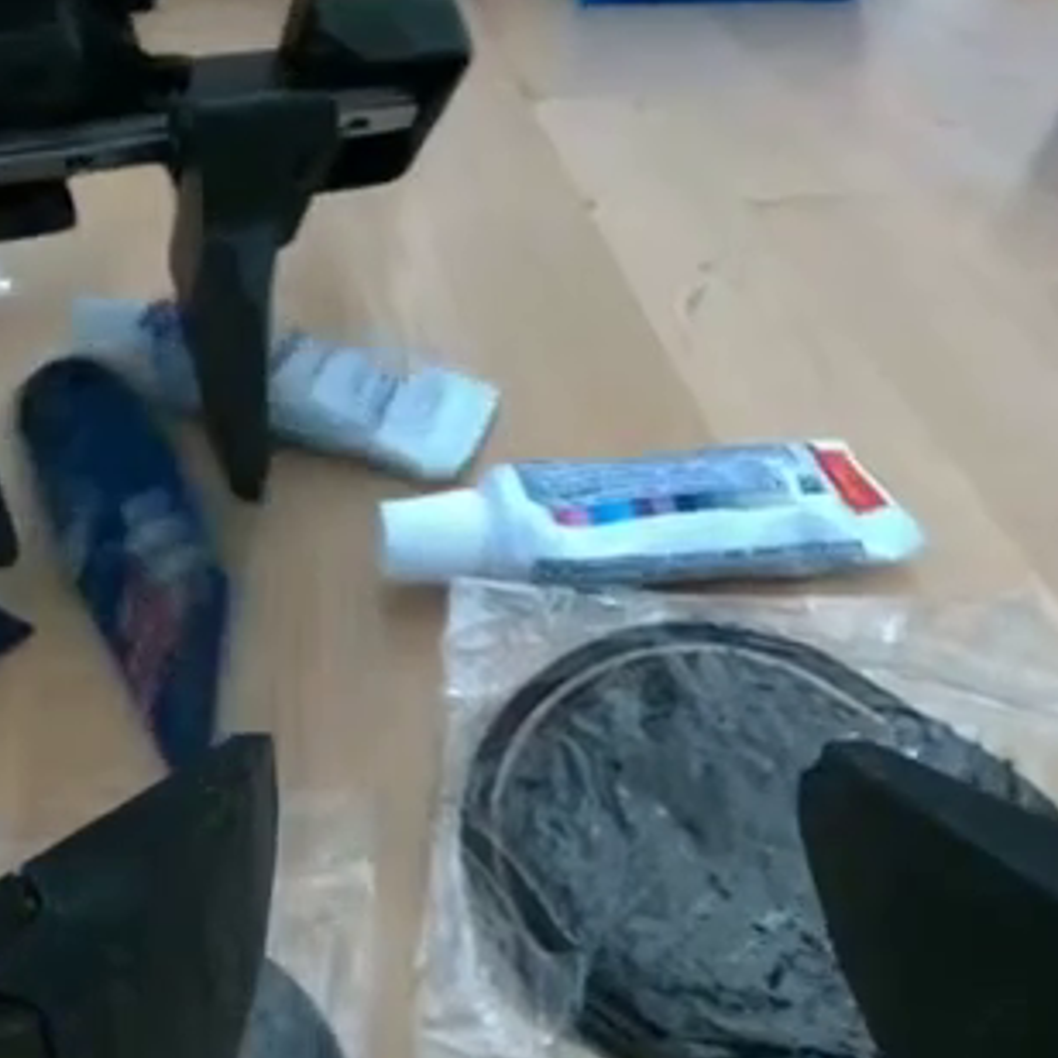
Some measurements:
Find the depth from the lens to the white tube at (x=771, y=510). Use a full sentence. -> From the viewpoint of this photo, the white tube at (x=771, y=510) is 21.2 cm away.
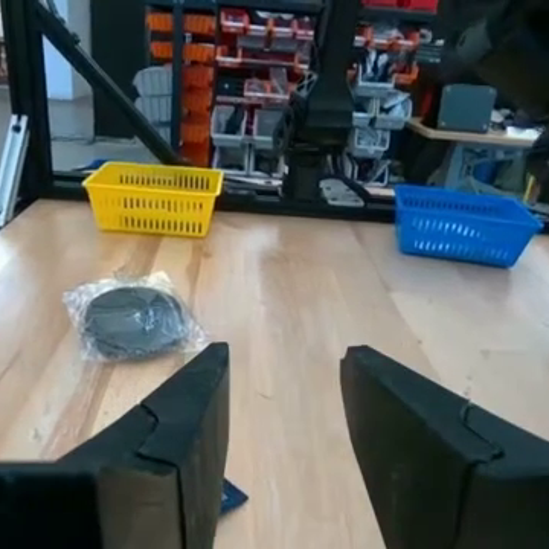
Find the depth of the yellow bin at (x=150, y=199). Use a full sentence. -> From the viewpoint of this photo, the yellow bin at (x=150, y=199) is 55.9 cm away.
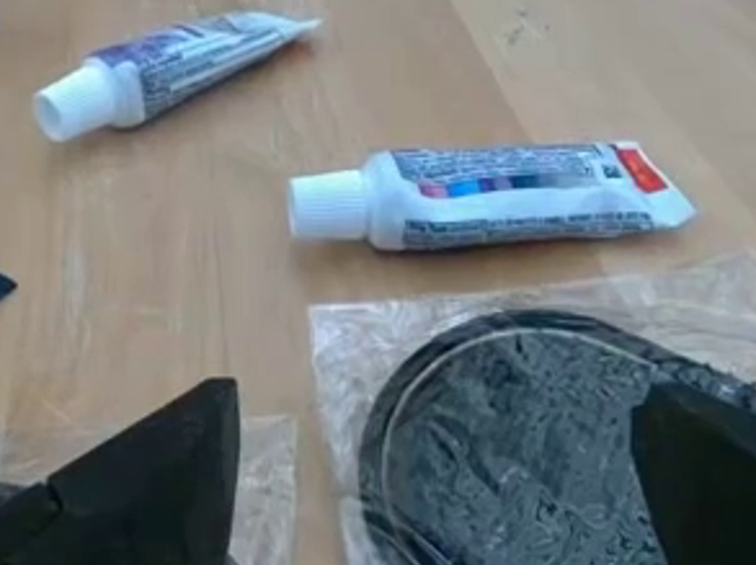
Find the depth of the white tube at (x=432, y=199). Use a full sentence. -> From the viewpoint of this photo, the white tube at (x=432, y=199) is 20.4 cm away.
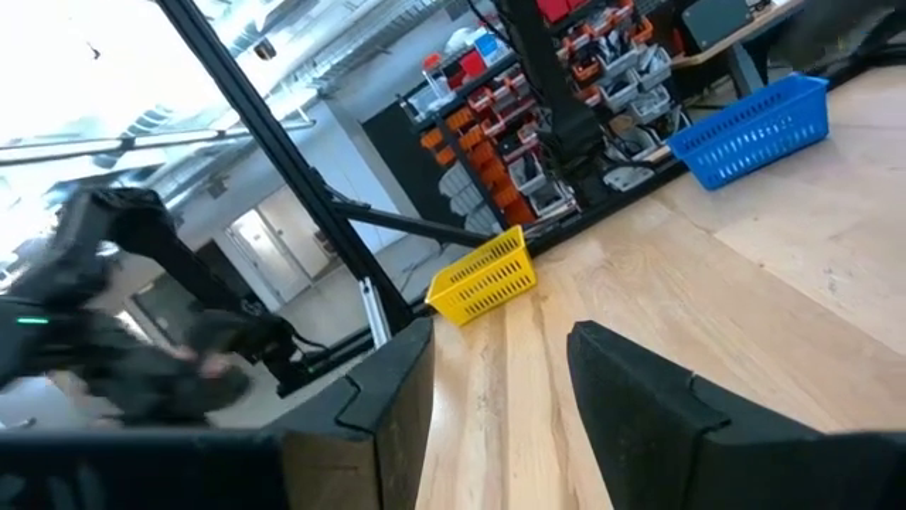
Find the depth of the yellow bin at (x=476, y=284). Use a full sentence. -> From the viewpoint of this photo, the yellow bin at (x=476, y=284) is 60.8 cm away.
